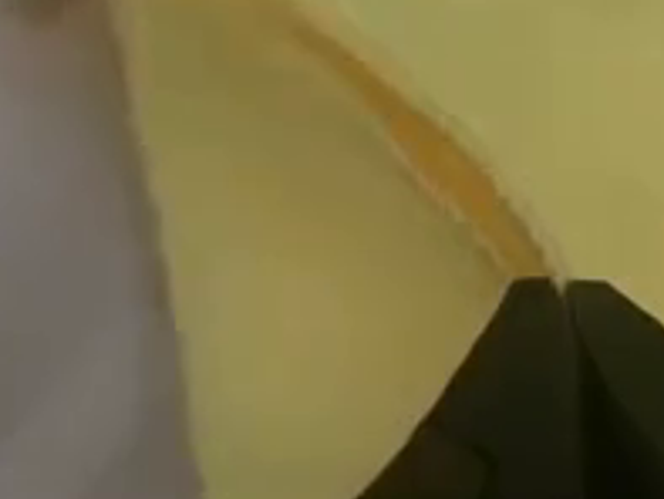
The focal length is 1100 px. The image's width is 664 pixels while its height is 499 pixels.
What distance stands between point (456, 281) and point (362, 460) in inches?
1.26

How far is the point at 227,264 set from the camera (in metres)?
0.178

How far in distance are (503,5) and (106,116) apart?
7.4 centimetres

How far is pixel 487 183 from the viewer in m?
0.178

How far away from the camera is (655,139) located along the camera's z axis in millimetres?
191

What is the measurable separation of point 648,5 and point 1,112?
0.386 feet

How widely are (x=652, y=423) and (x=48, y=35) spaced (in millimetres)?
145

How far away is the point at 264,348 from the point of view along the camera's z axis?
174 mm

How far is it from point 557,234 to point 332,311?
0.132ft

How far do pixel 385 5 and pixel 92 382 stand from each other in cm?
8.2

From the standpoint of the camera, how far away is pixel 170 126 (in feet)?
0.606

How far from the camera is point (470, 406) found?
0.077 metres

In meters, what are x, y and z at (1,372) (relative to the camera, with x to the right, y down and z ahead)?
(-0.049, 0.018, 0.173)

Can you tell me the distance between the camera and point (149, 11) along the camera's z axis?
19.1cm

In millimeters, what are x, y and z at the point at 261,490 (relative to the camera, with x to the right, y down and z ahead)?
(-10, 35, 168)

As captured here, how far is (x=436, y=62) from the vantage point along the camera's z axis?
0.631ft

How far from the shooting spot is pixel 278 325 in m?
0.176

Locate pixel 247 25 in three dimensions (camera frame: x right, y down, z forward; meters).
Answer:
(-0.014, -0.039, 0.189)
